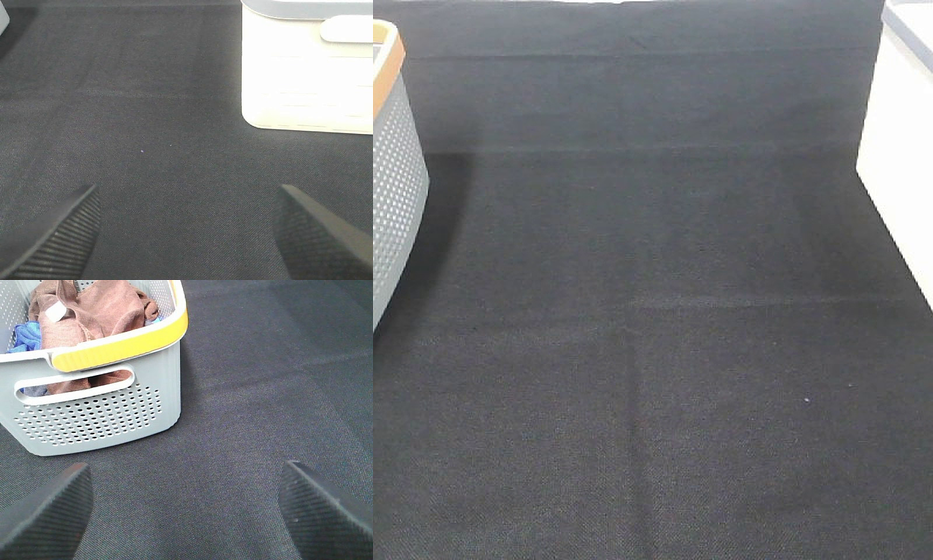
- Project the fingertip-to-basket @ 117,414 vector onto the approach axis: how long is it? In centimetres, please. Return JSON.
- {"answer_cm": 23.8}
- distance left right from fingers to the basket @ 117,414? In centimetres, please. Return JSON. Positive means right.
- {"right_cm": -8.4}
